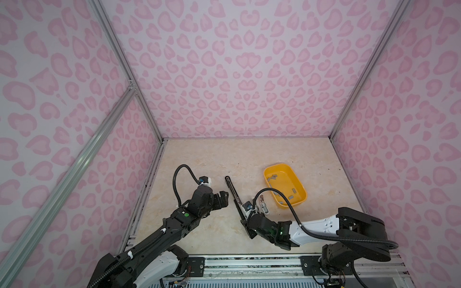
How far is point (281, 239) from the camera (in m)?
0.61
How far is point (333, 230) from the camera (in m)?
0.48
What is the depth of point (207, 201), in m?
0.65
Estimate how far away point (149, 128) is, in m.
1.14
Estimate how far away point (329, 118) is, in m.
1.16
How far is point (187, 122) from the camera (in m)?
1.18
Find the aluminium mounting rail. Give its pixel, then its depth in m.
(285, 271), 0.737 m
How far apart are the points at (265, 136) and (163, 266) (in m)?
0.95
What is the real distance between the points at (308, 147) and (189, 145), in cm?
79.8
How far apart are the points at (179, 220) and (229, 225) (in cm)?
35.0
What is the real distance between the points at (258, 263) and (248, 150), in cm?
63.4
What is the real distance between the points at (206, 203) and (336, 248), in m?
0.46
